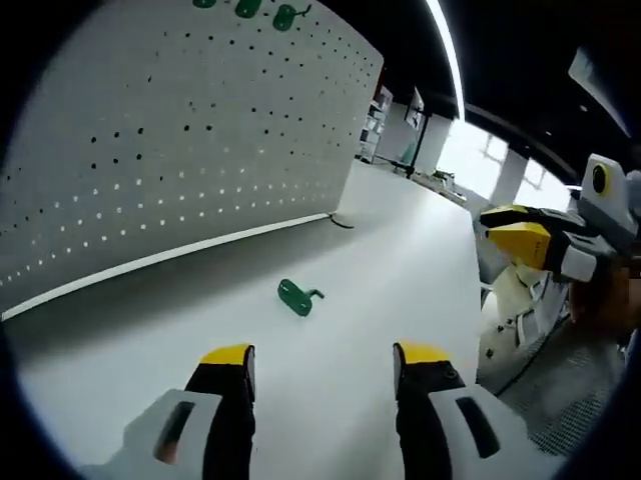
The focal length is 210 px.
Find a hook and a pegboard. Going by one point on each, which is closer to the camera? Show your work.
Hook: at (297, 296), depth ≈ 20.4 cm
Pegboard: at (180, 150), depth ≈ 16.4 cm
Compare the depths: 16.4 < 20.4
Closer: pegboard
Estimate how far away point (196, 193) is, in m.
0.206
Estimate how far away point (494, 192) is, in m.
3.679
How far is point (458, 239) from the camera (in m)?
0.604
